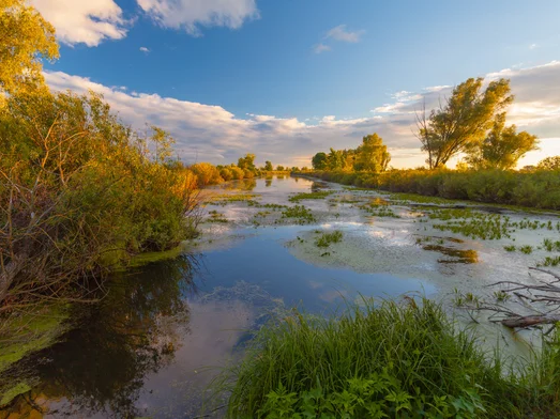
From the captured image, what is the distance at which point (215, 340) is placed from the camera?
469 centimetres

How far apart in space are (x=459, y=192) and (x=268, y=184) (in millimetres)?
35667

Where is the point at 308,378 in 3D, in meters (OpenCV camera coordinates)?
(0.31, 1.83, 2.80)

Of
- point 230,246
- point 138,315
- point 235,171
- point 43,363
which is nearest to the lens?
point 43,363

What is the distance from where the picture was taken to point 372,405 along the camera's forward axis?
7.51 ft

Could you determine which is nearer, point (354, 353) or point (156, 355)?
point (354, 353)

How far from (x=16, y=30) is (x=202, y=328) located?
66.7 ft

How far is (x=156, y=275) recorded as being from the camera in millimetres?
7823

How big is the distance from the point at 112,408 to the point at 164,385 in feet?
2.02

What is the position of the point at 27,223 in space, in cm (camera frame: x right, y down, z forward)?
(-503, 29, 506)

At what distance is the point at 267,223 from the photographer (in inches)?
584

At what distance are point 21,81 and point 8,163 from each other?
47.6ft

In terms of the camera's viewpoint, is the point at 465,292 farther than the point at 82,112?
No

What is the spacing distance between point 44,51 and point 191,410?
2198cm

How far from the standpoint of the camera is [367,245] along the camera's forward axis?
34.3ft

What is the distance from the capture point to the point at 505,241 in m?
10.7

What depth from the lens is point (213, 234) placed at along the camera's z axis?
12.5 metres

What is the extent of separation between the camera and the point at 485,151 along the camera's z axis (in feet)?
133

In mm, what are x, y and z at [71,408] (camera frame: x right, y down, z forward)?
(-2624, 2506, 3204)

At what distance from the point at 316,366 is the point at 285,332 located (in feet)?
1.62

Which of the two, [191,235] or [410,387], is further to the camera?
[191,235]

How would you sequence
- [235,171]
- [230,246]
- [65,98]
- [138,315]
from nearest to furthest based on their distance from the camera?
[138,315] → [65,98] → [230,246] → [235,171]

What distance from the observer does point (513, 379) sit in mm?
2849
